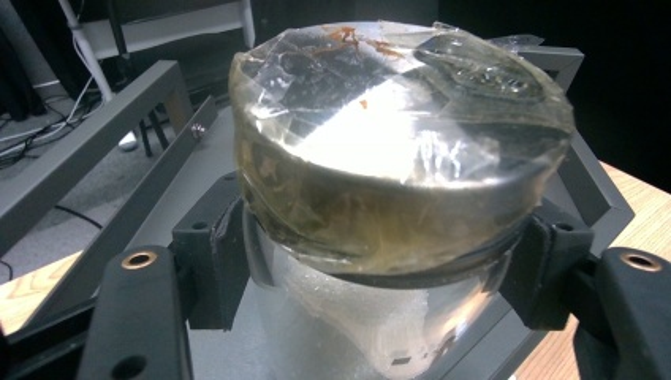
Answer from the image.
Along the viewing direction, how far away is the spot at pixel (515, 338) in feet? Number only.
0.4
Give me the depth of the spot at pixel (53, 236). I need it in feet. Number only.
4.2
what depth is the spot at pixel (27, 83) at
I need it in feet. Number only.
6.3
depth of the spot at pixel (45, 89)
I need it in feet. Number only.
6.7
What's the distance from my viewpoint to the spot at pixel (56, 22) in feet? Number only.
6.2
Work out how far the spot at pixel (138, 155) is from the camera's viewpoint. I need it in feet. Number only.
5.3
Taking depth into account, what's the distance between the spot at pixel (56, 22) and the spot at pixel (27, 83) in feet? Number only.
1.2
